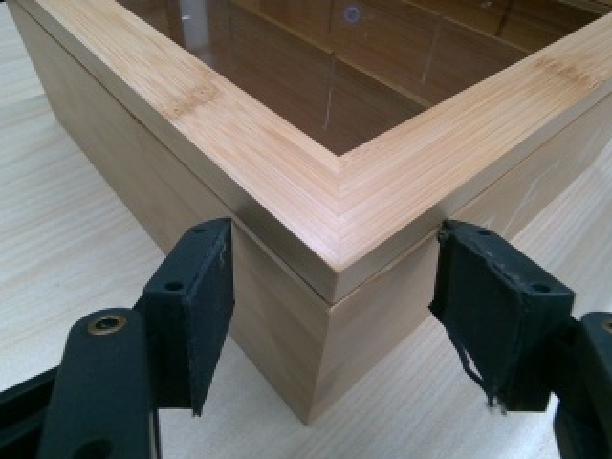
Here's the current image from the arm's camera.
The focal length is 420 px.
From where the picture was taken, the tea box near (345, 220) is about 80mm away.
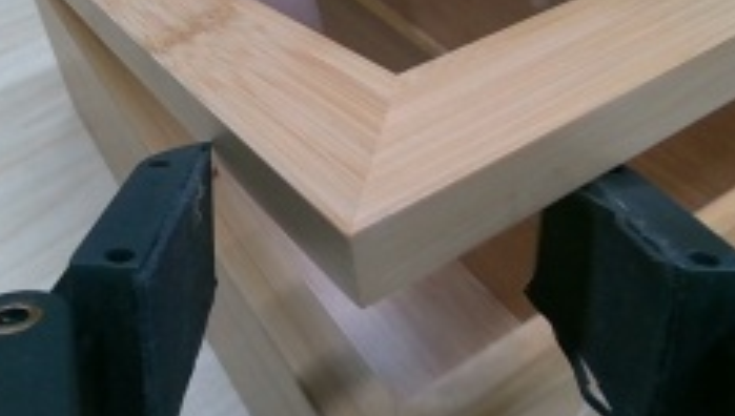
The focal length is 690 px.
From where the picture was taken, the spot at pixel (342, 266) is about 78mm away.
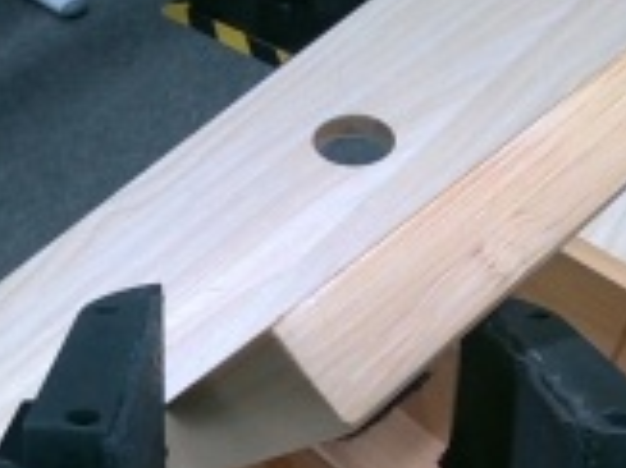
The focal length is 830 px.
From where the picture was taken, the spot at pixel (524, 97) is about 552mm away.
